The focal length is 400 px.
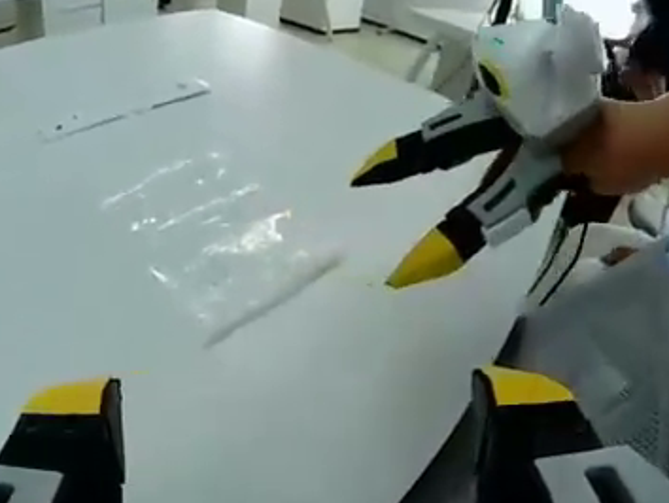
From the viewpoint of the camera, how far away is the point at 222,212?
404 millimetres

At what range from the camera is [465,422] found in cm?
29.4

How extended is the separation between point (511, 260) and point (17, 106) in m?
0.76

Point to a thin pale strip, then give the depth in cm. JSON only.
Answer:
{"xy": [127, 108], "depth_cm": 52.4}

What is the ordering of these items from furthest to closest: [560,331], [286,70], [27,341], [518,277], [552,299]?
1. [286,70]
2. [518,277]
3. [552,299]
4. [560,331]
5. [27,341]

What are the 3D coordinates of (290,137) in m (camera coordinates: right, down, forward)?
(-0.062, -0.161, 0.549)

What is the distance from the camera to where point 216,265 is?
351mm

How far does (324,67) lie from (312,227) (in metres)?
0.55

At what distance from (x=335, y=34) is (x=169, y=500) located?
14.810 ft

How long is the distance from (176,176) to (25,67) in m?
0.57

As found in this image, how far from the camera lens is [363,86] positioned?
77.0cm

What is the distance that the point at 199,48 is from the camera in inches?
30.72

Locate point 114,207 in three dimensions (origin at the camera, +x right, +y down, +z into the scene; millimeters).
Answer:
(-229, -41, 372)

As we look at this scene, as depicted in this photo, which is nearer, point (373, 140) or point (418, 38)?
point (373, 140)

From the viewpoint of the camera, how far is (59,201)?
1.167 feet

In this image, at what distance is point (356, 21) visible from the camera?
4.12 metres

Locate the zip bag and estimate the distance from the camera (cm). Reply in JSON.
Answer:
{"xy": [220, 246], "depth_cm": 36.9}

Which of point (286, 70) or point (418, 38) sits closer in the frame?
point (286, 70)

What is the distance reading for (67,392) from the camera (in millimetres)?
80
